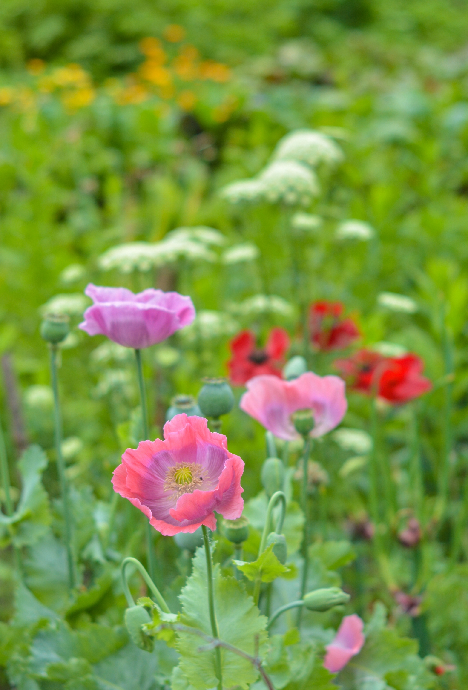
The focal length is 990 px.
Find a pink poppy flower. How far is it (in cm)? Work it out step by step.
Pixel: (182, 477)
Opposite edges: (114, 475), (239, 479)
Apparent size = sqrt((239 - 114)**2 + (479 - 475)**2) = 125 px
True size ~ 8.5 cm
Distance from the camera = focal length * true size / apparent size = 990 * 8.5 / 125 = 67.3 cm
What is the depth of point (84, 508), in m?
0.98
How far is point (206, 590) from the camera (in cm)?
71.4
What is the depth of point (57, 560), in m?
0.99
